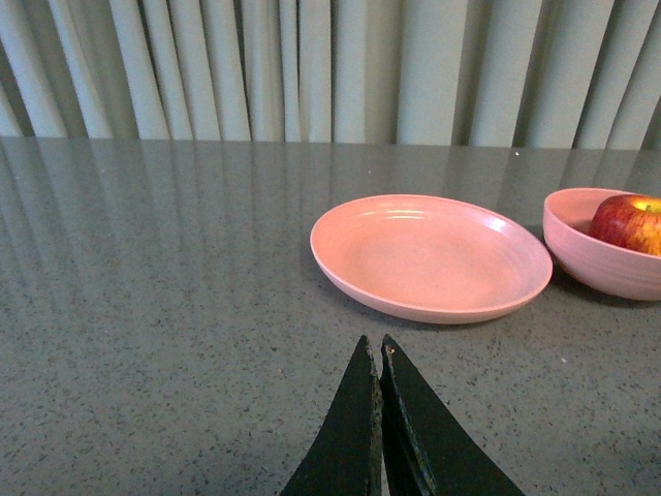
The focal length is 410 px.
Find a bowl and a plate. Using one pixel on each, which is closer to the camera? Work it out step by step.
Bowl: pixel (594, 258), depth: about 29.0 cm
Plate: pixel (430, 254), depth: about 36.6 cm
Depths: 29.0 < 36.6
Closer: bowl
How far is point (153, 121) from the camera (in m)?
0.704
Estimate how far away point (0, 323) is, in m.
0.279
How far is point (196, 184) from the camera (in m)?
0.533
